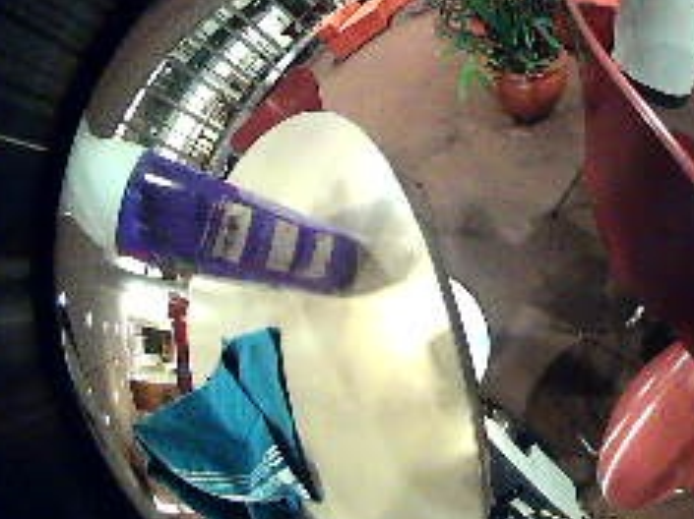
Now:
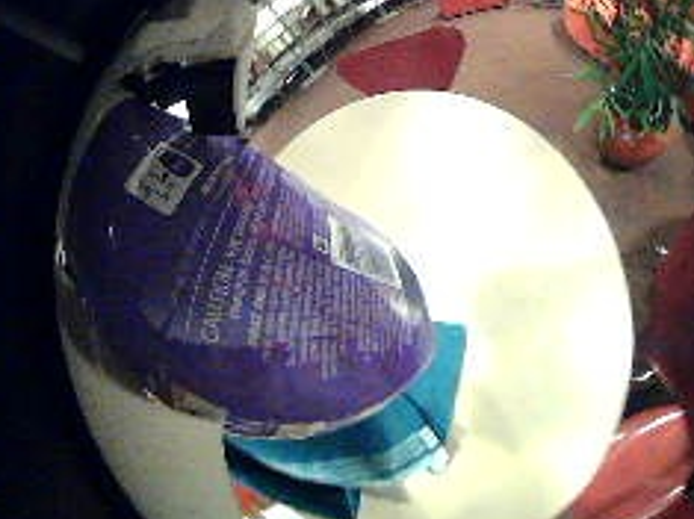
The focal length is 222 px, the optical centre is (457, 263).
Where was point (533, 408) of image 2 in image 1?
[345, 414]
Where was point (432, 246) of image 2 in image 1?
hidden
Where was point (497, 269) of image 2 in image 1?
hidden
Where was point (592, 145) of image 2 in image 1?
[499, 113]
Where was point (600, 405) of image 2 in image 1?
[425, 399]
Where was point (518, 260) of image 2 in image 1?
hidden
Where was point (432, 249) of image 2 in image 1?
hidden
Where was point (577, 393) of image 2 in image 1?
[382, 384]
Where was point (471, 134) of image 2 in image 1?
[283, 149]
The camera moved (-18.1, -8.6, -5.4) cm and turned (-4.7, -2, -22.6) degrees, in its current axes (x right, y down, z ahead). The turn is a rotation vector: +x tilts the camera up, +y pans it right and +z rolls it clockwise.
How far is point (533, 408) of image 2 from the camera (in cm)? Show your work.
In image 1: (345, 414)
Lens distortion: too large to triangulate
Depth ~ 18.9 cm
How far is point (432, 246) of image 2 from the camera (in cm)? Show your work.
In image 1: hidden, so can't triangulate
Depth ~ 26.4 cm
